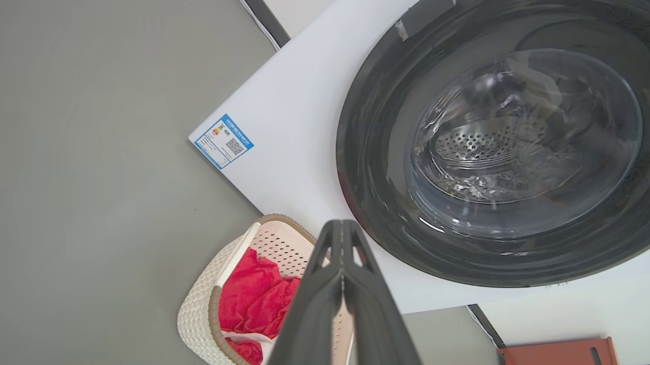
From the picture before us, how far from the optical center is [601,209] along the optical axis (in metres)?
0.412

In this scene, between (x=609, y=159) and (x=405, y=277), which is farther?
(x=405, y=277)

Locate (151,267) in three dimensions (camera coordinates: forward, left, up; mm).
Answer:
(460, 269, -132)

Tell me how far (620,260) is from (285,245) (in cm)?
55.2

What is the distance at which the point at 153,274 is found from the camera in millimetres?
458

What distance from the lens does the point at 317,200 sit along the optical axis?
532 millimetres

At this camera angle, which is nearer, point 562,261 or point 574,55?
point 574,55

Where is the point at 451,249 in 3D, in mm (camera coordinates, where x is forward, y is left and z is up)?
(533, -240, -126)

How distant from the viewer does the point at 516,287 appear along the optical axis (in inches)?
19.66

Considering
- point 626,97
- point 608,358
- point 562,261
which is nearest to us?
point 626,97

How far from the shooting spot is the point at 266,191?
1.804ft

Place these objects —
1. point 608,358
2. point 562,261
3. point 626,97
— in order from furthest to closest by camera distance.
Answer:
point 608,358 > point 562,261 > point 626,97

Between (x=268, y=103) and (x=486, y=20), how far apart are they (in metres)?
0.297

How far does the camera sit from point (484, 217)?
520 millimetres

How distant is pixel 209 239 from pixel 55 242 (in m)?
0.214

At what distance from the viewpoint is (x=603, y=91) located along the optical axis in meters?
0.334

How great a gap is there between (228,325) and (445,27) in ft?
1.700

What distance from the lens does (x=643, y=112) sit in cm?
32.2

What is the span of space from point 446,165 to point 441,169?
11 mm

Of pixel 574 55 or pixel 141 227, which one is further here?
pixel 141 227

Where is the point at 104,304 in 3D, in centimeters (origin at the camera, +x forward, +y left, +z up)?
(39.6, 29.9, -16.5)

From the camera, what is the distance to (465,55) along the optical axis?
1.188ft

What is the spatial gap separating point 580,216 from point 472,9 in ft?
1.215
